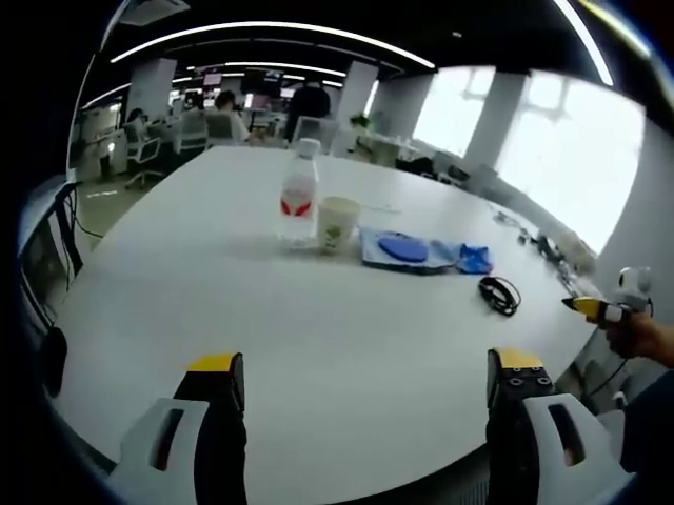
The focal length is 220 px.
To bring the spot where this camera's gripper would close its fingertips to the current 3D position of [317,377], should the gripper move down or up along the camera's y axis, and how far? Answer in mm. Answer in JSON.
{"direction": "down", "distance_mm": 71}

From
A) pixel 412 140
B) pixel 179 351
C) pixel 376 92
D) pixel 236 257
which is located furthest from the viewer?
pixel 376 92

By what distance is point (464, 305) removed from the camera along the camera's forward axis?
36.5cm

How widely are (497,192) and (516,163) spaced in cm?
47.0

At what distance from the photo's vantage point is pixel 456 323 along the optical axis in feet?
1.058

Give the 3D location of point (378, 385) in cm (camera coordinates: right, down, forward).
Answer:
(2.1, 13.6, 21.3)

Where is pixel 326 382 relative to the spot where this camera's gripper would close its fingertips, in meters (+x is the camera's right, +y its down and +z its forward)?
(-0.031, 0.076, 0.078)

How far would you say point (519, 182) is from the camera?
2038 mm

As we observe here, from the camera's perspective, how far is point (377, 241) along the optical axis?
1.429 ft

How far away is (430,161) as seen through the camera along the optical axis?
2.467m

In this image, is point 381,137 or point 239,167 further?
point 381,137

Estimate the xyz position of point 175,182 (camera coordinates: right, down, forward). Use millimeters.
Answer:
(-530, -221, 450)

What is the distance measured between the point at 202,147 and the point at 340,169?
212.6cm

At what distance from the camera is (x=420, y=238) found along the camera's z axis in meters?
0.514

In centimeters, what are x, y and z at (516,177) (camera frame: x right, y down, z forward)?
(188.6, -98.5, 206.7)

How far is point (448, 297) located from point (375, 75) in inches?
235.91

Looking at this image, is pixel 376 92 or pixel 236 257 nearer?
pixel 236 257

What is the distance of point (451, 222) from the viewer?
2.317 ft

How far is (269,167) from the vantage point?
67.5cm

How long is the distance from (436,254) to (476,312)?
6.20 inches

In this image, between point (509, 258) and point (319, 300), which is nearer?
point (319, 300)

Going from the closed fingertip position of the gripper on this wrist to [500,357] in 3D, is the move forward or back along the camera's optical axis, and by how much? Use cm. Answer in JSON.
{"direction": "back", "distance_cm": 3.5}

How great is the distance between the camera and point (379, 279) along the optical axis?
36.1 centimetres

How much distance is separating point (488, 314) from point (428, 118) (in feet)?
14.550

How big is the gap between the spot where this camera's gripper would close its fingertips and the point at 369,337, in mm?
148

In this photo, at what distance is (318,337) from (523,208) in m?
2.697

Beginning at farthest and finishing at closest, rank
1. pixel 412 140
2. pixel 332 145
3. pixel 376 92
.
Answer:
pixel 376 92 > pixel 412 140 > pixel 332 145
